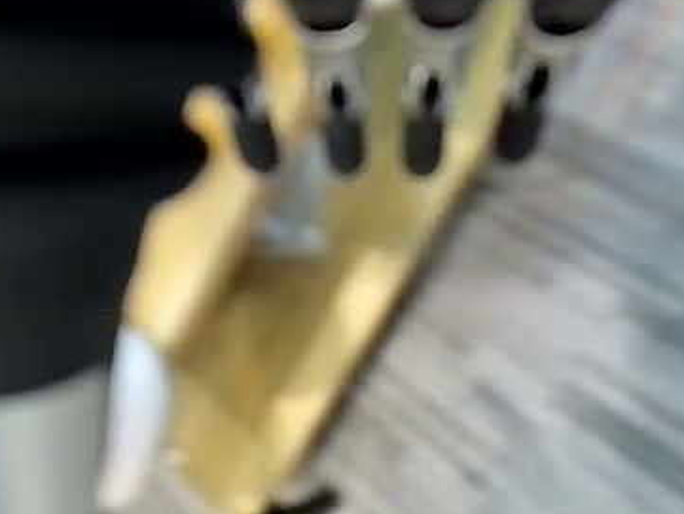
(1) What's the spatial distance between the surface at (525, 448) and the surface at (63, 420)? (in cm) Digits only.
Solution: 44.8
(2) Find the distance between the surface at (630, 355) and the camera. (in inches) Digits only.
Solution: 17.6
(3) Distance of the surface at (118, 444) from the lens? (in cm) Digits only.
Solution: 27.0
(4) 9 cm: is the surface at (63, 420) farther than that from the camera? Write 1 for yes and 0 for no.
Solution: 1
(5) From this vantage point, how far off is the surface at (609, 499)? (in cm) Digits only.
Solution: 44.8
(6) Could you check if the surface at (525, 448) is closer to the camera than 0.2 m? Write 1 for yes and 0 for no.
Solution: 0
